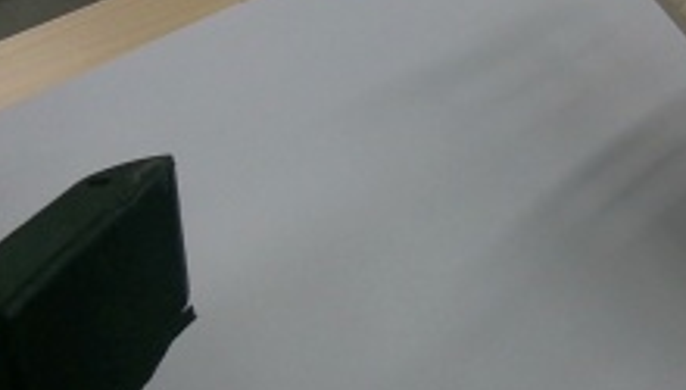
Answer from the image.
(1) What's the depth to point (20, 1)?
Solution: 169.4 cm.
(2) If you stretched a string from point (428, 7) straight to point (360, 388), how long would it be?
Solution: 23.4 cm.
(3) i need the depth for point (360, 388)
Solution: 24.7 cm.
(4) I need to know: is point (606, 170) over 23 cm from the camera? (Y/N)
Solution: Y.
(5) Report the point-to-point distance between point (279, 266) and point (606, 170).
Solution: 15.1 cm.
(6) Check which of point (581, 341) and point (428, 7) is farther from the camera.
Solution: Point (428, 7).
